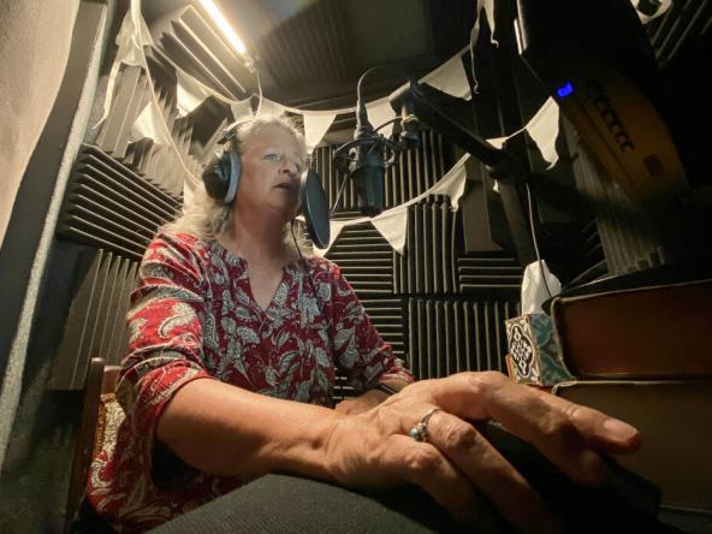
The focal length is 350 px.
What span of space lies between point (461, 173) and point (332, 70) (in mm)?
1678

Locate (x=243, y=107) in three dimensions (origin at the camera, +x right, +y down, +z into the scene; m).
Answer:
(-1.01, -1.42, 3.11)

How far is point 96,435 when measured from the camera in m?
1.22

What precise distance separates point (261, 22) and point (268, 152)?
2.09 metres

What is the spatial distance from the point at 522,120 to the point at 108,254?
2.30m

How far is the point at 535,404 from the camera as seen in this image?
402 millimetres

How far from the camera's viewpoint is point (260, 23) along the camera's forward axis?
2.85m

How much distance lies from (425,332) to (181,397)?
6.95 feet

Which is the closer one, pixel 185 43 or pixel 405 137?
pixel 405 137

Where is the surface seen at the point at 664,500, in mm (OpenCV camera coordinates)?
(469, 357, 555)

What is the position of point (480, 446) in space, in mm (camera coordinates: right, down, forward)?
(121, 177, 351)

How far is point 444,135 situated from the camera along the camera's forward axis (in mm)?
1416

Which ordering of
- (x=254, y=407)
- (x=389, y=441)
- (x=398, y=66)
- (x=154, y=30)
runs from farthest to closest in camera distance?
1. (x=398, y=66)
2. (x=154, y=30)
3. (x=254, y=407)
4. (x=389, y=441)

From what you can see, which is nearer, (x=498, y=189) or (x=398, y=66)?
(x=498, y=189)

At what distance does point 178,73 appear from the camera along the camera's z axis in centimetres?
267

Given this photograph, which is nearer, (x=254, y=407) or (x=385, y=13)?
(x=254, y=407)

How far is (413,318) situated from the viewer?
2579mm

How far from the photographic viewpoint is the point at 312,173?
1.43m

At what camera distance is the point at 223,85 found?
129 inches

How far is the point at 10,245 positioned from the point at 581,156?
2.28m

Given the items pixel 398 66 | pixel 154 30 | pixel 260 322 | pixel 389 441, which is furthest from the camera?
pixel 398 66

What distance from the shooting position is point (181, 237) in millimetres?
1064

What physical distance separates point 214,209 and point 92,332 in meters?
0.97
